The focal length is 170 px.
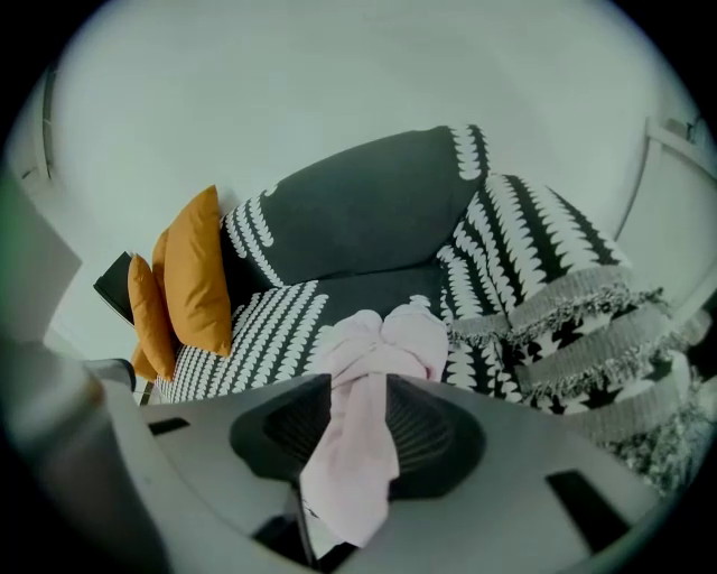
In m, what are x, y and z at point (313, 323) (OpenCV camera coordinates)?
(-0.112, 0.084, 0.395)

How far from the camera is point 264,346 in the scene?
0.389 m

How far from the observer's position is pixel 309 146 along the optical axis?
1.112ft

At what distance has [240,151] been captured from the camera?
34.3 cm

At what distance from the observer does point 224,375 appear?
0.375 m

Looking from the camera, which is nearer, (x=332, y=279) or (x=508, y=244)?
(x=508, y=244)

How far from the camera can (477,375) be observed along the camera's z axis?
207 millimetres

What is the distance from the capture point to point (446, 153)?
26.7 centimetres

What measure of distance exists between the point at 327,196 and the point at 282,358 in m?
0.387

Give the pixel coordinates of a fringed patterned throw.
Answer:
[584, 325]

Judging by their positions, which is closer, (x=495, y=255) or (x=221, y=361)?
(x=495, y=255)

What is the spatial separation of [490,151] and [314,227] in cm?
44.8

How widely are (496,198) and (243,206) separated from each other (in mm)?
636

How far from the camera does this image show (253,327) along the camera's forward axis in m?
0.465

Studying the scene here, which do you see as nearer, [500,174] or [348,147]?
[500,174]

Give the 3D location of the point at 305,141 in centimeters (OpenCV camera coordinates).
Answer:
(-13.4, -36.3, 33.1)

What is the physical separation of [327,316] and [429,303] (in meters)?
0.233

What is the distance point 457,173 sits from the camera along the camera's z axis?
280 millimetres
